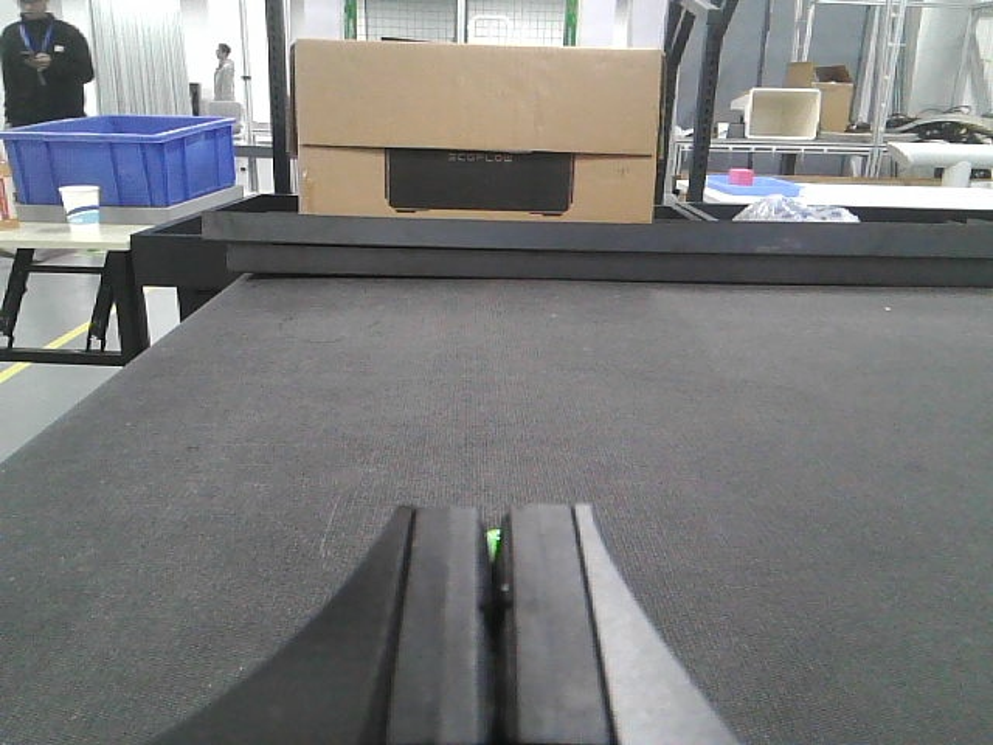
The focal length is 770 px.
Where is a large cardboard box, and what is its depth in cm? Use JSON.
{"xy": [475, 124], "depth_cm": 92.1}
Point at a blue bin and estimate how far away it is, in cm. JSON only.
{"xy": [117, 155], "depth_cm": 139.5}
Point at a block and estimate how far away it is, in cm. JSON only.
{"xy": [491, 544], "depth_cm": 10.0}
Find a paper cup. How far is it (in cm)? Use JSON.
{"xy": [79, 204], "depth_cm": 134.7}
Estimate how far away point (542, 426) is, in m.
0.554
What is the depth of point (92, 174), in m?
1.398
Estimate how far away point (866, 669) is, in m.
0.327
